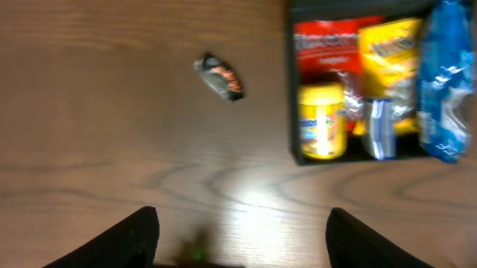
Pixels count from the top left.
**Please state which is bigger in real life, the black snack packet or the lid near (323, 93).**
black snack packet

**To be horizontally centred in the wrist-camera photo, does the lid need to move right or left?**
left

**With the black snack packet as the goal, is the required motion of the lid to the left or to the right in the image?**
left

